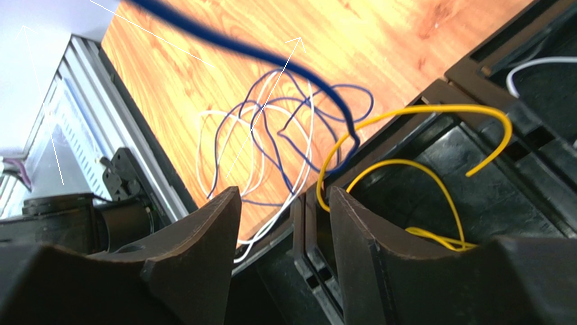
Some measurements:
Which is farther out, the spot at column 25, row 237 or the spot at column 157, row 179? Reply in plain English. The spot at column 157, row 179 is more distant.
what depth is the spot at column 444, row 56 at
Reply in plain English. Roughly 20.0 centimetres from the viewpoint.
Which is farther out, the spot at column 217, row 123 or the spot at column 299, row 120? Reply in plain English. The spot at column 217, row 123 sits farther back.
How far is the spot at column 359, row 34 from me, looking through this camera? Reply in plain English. 22.8 centimetres or so.
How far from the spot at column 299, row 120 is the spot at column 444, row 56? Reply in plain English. roughly 12.0 centimetres
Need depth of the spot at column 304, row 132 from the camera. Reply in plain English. That's 25.7 centimetres.
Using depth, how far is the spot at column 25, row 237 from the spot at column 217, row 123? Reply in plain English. It comes to 19.1 centimetres.
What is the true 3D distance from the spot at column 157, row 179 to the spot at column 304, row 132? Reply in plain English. Looks like 21.0 centimetres.
